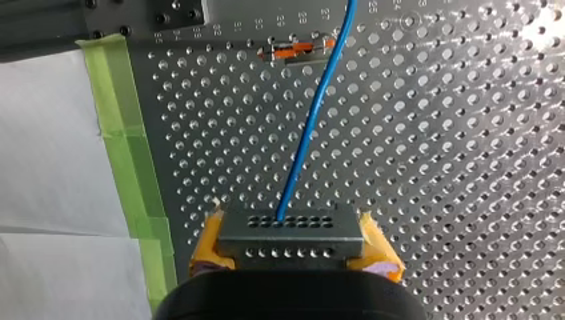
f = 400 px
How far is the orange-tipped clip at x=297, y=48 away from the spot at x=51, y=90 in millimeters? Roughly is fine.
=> 335 mm
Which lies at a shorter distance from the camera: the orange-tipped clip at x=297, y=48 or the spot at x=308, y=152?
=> the orange-tipped clip at x=297, y=48
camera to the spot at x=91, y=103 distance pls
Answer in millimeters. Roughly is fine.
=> 420 mm
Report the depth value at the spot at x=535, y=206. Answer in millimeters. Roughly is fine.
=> 365 mm
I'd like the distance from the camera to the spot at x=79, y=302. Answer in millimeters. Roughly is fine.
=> 519 mm
